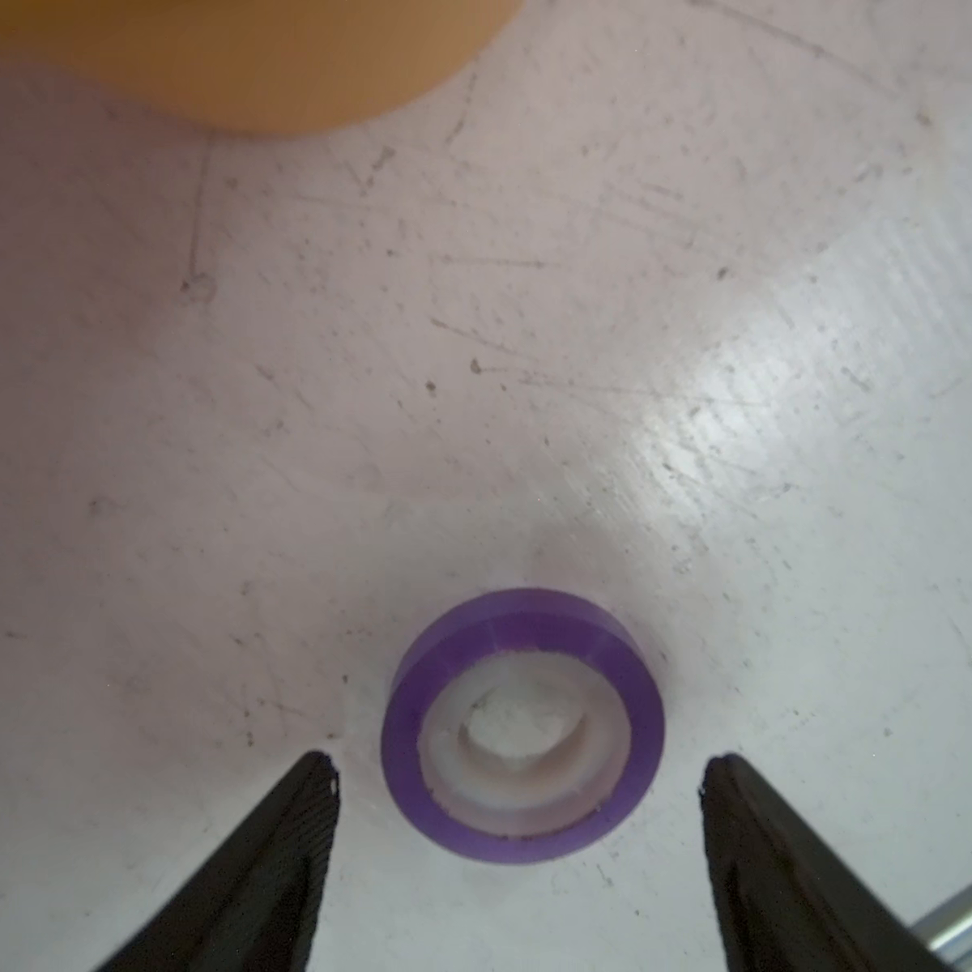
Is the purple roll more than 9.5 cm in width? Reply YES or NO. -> NO.
